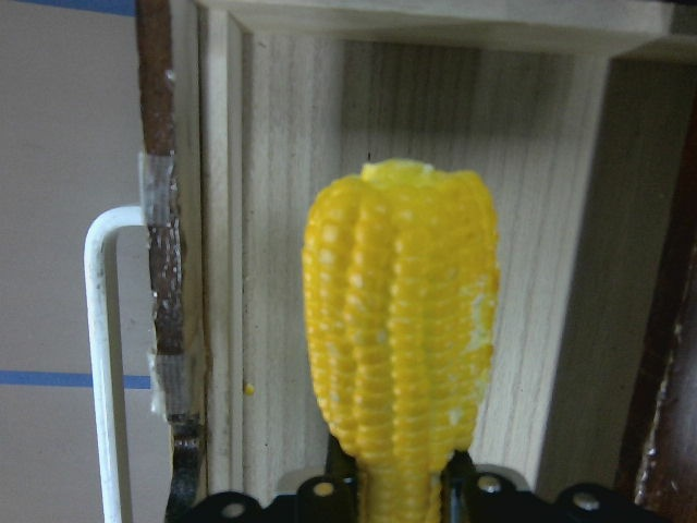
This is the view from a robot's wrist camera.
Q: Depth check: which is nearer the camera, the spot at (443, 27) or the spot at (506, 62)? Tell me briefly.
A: Going with the spot at (443, 27).
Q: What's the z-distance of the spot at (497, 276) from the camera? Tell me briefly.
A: Its depth is about 0.131 meters.
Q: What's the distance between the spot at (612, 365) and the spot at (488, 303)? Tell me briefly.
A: I'd say 0.156 meters.
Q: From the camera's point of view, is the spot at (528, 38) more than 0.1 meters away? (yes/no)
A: Yes
